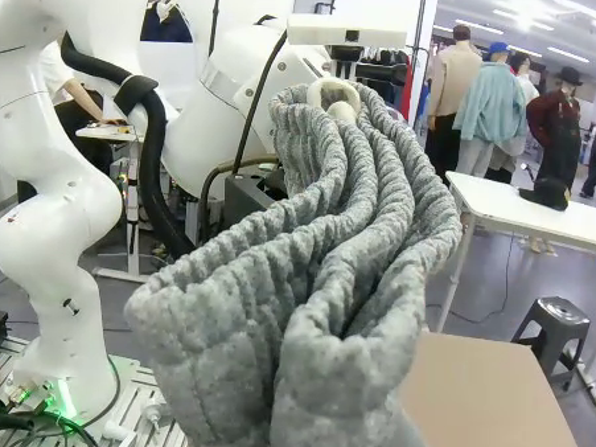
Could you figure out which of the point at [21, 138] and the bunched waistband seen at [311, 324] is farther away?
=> The point at [21, 138] sits farther back.
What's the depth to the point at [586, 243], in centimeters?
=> Somewhere near 169.2 cm.
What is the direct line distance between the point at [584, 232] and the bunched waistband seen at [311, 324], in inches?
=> The distance is about 81.5 in.
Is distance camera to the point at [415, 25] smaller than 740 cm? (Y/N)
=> Y.
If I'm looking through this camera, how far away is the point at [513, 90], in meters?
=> Roughly 3.561 m from the viewpoint.
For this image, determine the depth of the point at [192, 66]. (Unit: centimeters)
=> Maybe 221.7 cm.
